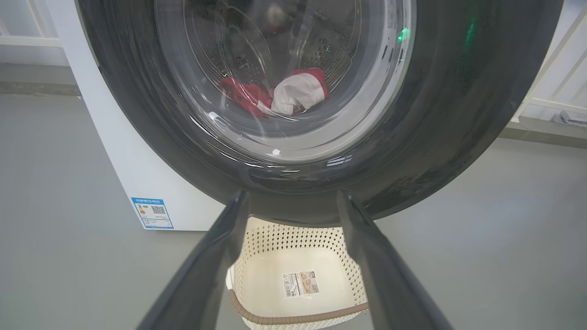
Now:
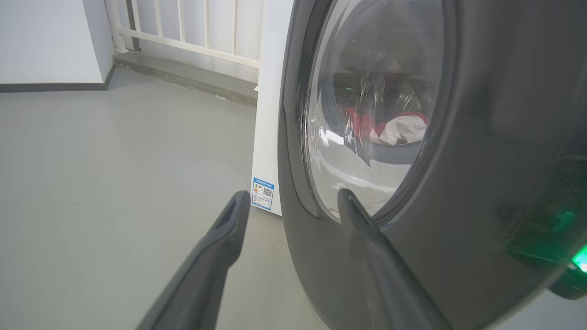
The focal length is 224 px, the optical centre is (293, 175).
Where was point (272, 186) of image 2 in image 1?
[161, 201]
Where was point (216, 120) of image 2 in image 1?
[82, 129]
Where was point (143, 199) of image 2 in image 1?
out of view
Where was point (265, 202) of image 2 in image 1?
[162, 221]
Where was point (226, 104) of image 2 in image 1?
hidden
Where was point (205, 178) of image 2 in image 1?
[76, 214]
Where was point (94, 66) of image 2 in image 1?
out of view
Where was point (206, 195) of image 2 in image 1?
[81, 235]
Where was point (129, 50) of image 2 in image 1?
out of view
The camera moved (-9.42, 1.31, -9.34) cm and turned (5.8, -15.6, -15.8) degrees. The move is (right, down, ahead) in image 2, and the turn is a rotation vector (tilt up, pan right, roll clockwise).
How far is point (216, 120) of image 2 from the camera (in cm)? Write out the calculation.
Match in image 1: (82, 129)
Lens distortion: too large to triangulate
Depth ≈ 103.1 cm
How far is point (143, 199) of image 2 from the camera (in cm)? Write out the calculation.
Match in image 1: out of view, so can't triangulate
Depth ≈ 61.9 cm
